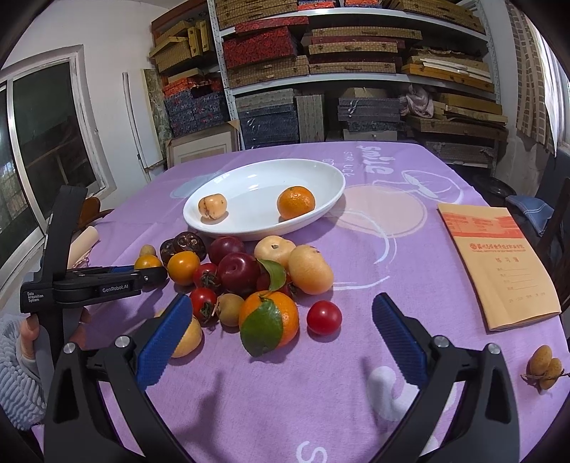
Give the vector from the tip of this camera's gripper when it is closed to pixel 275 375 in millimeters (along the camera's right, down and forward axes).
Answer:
(-6, 67, 8)

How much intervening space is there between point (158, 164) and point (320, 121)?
126.1cm

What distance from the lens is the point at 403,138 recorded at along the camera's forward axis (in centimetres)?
115.3

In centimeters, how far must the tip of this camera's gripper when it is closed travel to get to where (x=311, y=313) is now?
4.1

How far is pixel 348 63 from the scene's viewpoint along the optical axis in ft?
3.09

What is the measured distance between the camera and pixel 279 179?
1.356ft

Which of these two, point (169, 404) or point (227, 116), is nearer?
point (169, 404)

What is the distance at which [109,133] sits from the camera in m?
1.01

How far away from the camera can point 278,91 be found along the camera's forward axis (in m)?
1.19

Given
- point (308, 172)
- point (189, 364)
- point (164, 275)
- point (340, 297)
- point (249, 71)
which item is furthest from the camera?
point (249, 71)

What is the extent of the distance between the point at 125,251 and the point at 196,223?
161 millimetres

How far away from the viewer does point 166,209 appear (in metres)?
0.43

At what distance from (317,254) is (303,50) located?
4.723ft

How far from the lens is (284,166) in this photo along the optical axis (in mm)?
422

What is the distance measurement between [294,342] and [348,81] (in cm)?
150.5

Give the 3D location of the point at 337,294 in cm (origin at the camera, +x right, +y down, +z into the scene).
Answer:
(5.1, 5.5, 19.1)

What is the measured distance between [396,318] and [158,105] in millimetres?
1953

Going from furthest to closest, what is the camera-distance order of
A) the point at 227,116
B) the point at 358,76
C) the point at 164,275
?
the point at 227,116 → the point at 358,76 → the point at 164,275

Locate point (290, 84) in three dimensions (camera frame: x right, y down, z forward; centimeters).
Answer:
(5.0, -92.8, 111.6)

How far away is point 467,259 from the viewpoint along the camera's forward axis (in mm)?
176

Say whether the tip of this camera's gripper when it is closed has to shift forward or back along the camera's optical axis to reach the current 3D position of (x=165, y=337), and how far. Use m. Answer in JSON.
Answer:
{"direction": "back", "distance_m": 0.054}

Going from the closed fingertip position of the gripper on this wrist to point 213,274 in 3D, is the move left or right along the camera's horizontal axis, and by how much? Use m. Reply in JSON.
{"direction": "left", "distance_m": 0.067}

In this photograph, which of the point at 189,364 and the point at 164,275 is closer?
the point at 189,364

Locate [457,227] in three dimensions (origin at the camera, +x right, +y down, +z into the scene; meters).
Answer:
(0.231, -0.009, 0.220)

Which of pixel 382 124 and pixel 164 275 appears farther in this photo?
pixel 382 124

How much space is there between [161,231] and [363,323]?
34.6 centimetres

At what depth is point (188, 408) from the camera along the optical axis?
11.5 centimetres
